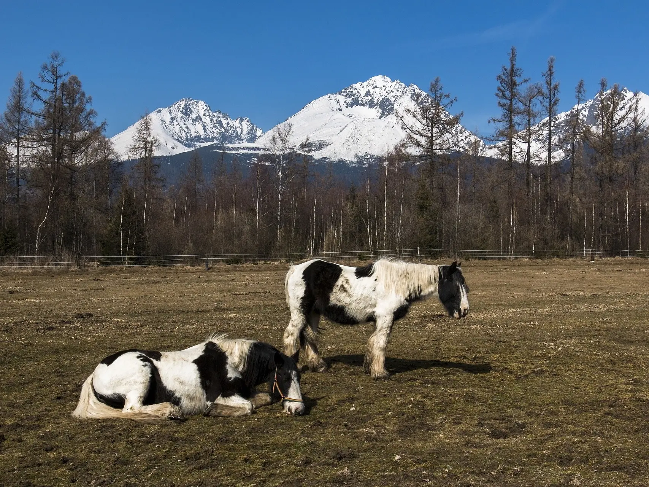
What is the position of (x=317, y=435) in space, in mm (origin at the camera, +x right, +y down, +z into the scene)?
(-75, 2000, 5289)

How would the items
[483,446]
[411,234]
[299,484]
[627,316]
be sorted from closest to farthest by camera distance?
[299,484], [483,446], [627,316], [411,234]

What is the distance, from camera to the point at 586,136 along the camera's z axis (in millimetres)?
45531

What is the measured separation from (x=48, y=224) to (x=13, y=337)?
28.5 metres

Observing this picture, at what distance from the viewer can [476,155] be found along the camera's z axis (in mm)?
63531

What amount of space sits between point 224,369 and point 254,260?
3276cm

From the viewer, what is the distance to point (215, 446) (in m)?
4.96

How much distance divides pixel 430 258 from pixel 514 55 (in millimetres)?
19199

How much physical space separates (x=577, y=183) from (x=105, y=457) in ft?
187

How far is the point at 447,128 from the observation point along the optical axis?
4159 cm

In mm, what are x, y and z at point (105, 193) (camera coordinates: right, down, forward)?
(-21037, -4848, 48719)

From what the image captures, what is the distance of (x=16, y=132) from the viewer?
127 feet

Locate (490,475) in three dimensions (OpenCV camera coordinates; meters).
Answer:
(1.39, 1.95, 4.26)

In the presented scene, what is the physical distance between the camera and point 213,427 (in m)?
5.53

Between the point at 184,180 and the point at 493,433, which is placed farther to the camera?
the point at 184,180

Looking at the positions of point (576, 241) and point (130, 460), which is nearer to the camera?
point (130, 460)

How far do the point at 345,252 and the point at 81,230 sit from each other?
835 inches

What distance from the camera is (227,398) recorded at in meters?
5.99

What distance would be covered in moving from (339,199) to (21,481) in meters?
59.8

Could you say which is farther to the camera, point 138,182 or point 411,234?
point 138,182

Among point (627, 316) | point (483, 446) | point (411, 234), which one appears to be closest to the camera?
point (483, 446)

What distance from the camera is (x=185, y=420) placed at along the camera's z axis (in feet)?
18.7

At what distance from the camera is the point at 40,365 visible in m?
8.36
